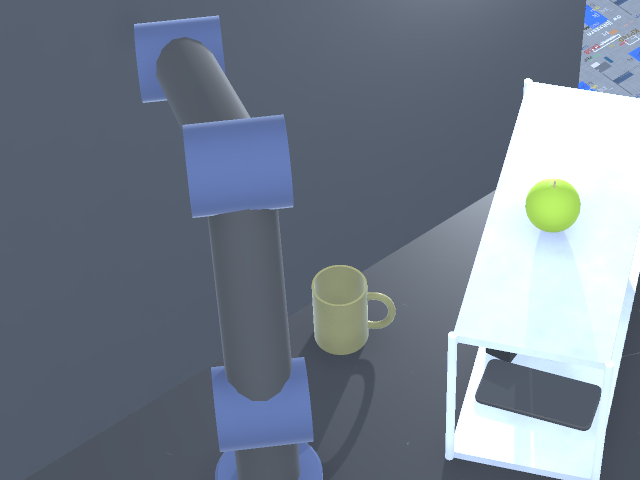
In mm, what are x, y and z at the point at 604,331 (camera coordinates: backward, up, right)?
(-2098, -106, 330)

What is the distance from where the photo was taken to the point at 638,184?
2.26 meters

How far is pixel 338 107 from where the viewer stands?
2779 millimetres

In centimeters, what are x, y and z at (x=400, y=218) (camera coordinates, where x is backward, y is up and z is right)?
(-306.7, 3.6, 13.7)

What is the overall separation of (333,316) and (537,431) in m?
0.30

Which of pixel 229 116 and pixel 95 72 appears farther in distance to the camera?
pixel 95 72

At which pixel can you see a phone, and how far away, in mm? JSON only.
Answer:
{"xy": [538, 394], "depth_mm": 2313}

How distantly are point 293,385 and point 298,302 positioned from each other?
934 millimetres

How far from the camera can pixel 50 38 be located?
231.0 centimetres

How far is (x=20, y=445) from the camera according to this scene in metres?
2.76

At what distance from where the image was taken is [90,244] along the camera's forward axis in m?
2.59

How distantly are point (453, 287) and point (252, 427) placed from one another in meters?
0.49

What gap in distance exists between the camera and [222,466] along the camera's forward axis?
87.96 inches

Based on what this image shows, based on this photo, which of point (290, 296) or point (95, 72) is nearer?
point (95, 72)

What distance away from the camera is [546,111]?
235.9 cm

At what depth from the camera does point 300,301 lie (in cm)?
301.8

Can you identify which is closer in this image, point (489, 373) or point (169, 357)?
point (489, 373)

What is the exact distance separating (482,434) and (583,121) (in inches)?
16.77
